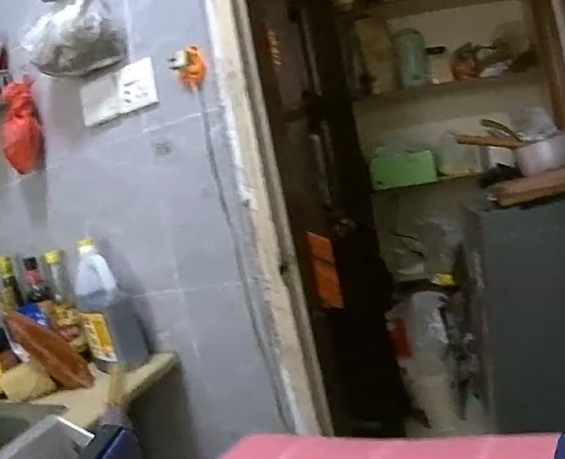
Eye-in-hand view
Operator: depth of the spot at (513, 62)
a) 2.9 feet b) 5.9 feet
Robot: b)
Operator: Distance, the spot at (528, 23) to the spot at (466, 178)?
a) 1.5 feet b) 0.9 feet c) 0.5 feet d) 2.4 feet
Robot: d)
Operator: Which object, the spot at (466, 178) or the spot at (213, 61), has more distance to the camera?
a) the spot at (466, 178) b) the spot at (213, 61)
Robot: a)
Operator: am i right that the spot at (528, 23) is further from camera than the spot at (480, 306)
a) No b) Yes
Robot: b)
Operator: Camera distance of the spot at (370, 113)?
a) 6.8 feet b) 3.8 feet
Robot: a)
Operator: how far away is the spot at (352, 25) from the camera in this shot
a) 3.6 feet b) 6.4 feet c) 11.6 feet d) 2.0 feet
Robot: b)
